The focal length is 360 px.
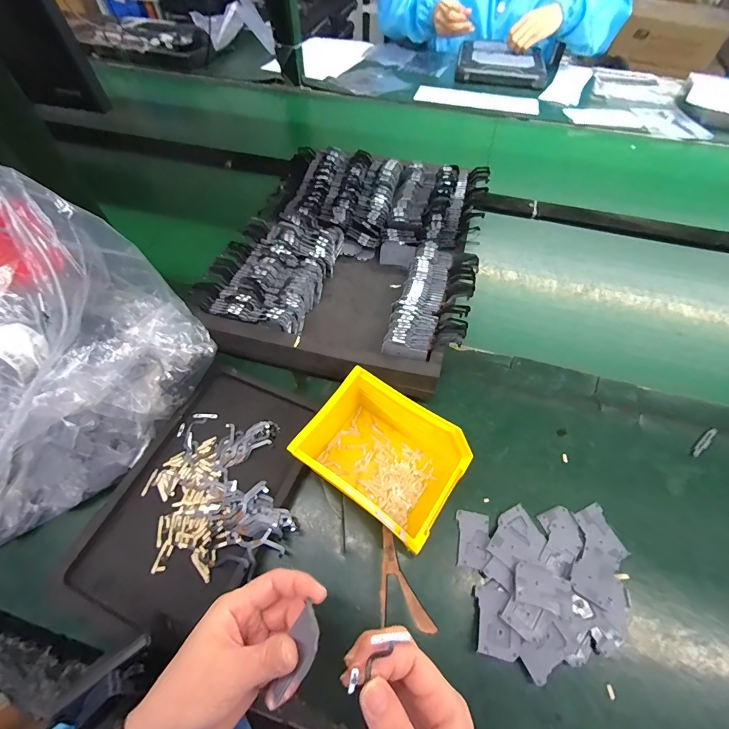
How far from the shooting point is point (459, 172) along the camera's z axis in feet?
1.827

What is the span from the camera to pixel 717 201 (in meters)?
0.599

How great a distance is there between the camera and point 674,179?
631 millimetres

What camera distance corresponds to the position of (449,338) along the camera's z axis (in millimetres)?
385

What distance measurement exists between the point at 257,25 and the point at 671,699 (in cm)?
153.8

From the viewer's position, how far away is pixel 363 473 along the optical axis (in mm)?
364

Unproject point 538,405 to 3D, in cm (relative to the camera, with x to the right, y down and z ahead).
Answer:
(19.7, 4.7, 40.5)

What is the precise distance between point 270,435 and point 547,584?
0.950ft

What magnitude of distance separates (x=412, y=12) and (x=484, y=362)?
39.54 inches

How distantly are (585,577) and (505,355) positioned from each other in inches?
9.11

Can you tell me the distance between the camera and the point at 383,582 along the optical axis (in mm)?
324

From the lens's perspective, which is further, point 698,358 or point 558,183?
point 558,183

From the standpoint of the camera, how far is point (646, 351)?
0.437 meters

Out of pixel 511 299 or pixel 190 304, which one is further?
pixel 511 299

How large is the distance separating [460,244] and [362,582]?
0.419 metres

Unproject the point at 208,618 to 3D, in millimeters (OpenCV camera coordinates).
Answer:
(-103, 167, 236)

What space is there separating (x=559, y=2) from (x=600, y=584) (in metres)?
1.141

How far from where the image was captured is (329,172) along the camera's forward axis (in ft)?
1.844

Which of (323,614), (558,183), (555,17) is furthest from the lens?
(555,17)

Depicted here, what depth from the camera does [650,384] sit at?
411 mm

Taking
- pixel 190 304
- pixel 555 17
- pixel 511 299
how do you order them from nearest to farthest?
pixel 190 304 → pixel 511 299 → pixel 555 17

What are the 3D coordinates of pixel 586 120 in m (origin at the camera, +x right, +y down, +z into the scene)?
(0.460, -0.504, 0.742)

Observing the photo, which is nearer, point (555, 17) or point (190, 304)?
point (190, 304)
